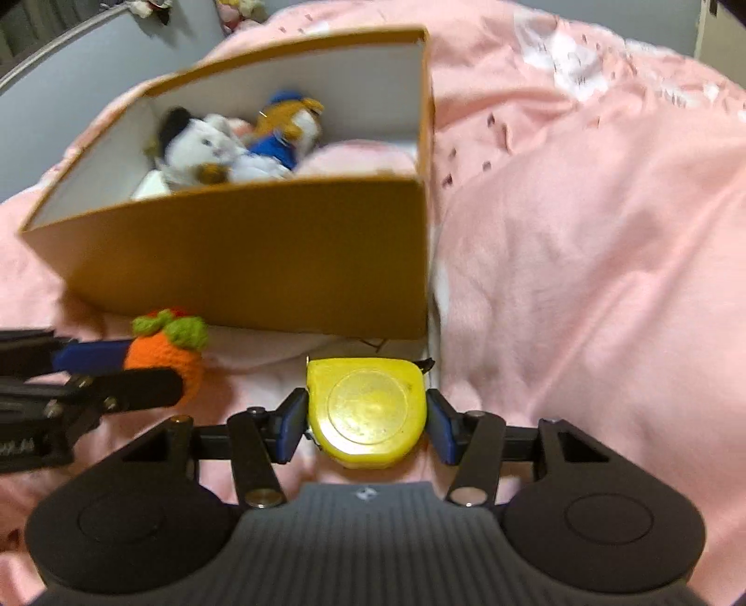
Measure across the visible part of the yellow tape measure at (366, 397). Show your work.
True size ~ 4.2 cm
Endpoints: (366, 357), (366, 469)
Size in the image = 469 - 357 = 112 px
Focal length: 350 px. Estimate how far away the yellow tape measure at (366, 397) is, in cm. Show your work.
Depth = focal length * true size / size in the image = 350 * 4.2 / 112 = 13.1 cm
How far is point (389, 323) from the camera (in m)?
0.19
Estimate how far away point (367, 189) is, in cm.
10.8
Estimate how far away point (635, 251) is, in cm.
10.4
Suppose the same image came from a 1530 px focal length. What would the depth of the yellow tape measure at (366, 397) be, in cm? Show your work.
Depth = focal length * true size / size in the image = 1530 * 4.2 / 112 = 57.4 cm
